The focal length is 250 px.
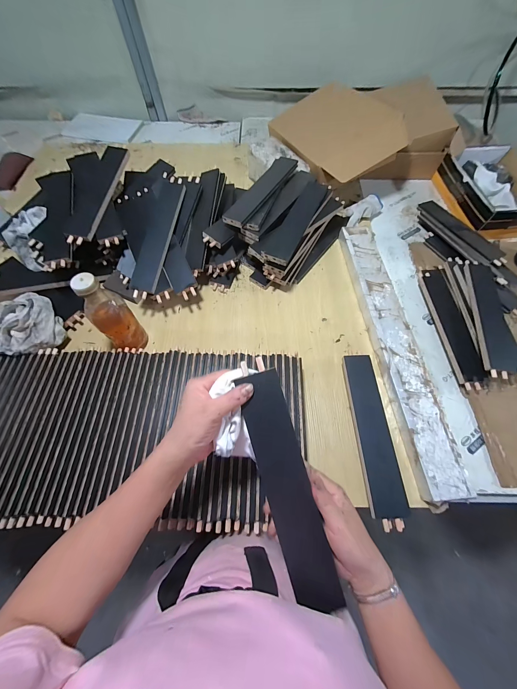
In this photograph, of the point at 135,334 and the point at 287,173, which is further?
the point at 287,173

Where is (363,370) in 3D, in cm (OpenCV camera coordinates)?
(21.7, 5.4, 52.5)

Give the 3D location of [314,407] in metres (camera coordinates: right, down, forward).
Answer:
(0.119, 0.132, 0.534)

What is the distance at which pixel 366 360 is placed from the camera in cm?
53.9

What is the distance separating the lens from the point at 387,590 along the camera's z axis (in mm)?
276

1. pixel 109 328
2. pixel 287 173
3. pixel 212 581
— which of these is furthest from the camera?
pixel 287 173

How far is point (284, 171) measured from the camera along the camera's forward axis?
68.9cm

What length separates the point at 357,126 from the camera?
0.745 m

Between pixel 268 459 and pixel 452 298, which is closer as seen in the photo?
pixel 268 459

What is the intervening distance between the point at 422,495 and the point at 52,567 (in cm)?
54.7

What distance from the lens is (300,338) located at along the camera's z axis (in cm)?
60.6

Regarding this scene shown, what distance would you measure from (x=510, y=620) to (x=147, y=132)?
2588mm

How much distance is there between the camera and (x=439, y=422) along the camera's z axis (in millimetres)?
484

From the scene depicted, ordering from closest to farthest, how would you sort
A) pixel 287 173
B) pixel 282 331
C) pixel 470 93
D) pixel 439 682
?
pixel 439 682, pixel 282 331, pixel 287 173, pixel 470 93

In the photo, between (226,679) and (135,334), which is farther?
(135,334)

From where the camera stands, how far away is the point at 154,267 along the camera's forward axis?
57.9cm

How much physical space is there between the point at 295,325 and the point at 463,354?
38.1 cm

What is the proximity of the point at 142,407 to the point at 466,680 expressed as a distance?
1721mm

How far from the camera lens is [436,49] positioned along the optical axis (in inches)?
35.04

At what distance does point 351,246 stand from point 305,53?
86.7cm

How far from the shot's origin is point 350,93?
30.45 inches

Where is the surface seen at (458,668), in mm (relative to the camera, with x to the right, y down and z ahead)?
(820, 1330, 1036)

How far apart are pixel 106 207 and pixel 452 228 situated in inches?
37.99
